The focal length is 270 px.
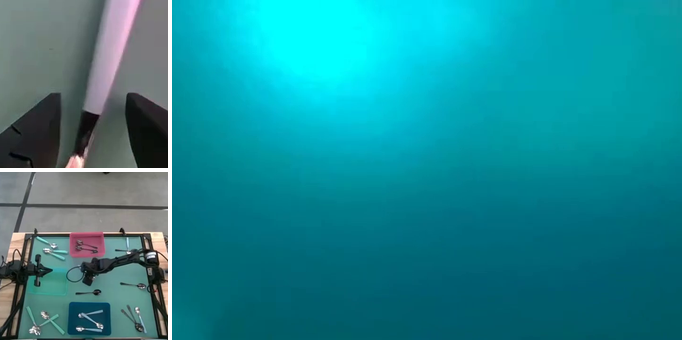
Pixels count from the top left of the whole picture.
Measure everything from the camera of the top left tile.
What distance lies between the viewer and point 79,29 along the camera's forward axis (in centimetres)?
11.5

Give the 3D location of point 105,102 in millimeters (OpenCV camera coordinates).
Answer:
(9, 8, 116)

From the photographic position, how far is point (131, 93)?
0.352 feet

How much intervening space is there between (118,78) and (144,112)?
0.104 ft

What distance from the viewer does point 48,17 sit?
4.49 inches

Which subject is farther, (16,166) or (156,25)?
(156,25)

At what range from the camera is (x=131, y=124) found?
0.329ft

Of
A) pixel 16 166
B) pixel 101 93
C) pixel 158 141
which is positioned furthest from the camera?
pixel 101 93

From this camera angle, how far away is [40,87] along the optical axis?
11.4cm

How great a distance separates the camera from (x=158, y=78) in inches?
4.68

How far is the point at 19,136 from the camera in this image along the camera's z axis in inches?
2.72

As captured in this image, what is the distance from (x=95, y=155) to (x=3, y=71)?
0.173 feet

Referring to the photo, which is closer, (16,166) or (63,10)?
(16,166)

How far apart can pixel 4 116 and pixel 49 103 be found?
3.0 cm

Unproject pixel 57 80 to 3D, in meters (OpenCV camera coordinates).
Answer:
(-0.011, -0.002, 0.114)

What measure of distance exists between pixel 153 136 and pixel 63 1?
68 millimetres

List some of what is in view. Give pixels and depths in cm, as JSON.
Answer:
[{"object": "pale-handled spoon", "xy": [120, 6], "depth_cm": 10.5}]

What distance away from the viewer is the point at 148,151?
8.7 centimetres
